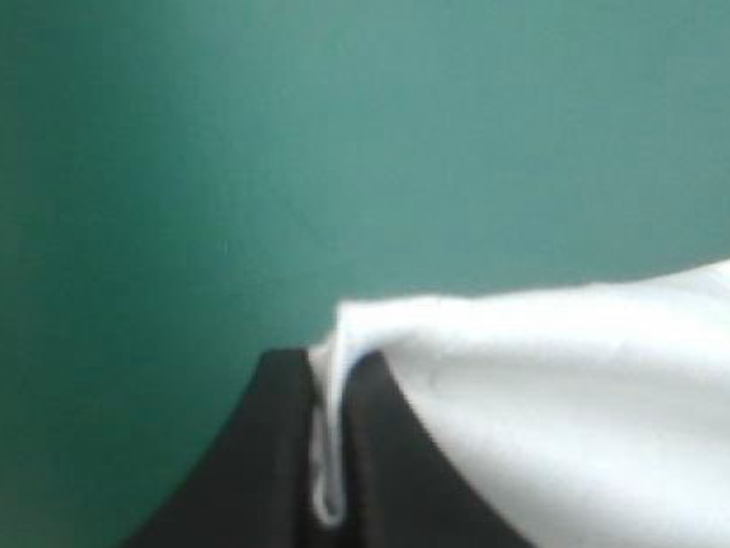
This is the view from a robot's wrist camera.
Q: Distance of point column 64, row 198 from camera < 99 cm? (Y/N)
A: Y
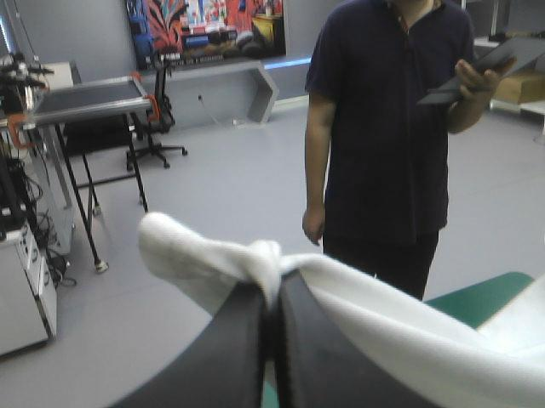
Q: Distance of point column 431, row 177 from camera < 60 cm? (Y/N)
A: N
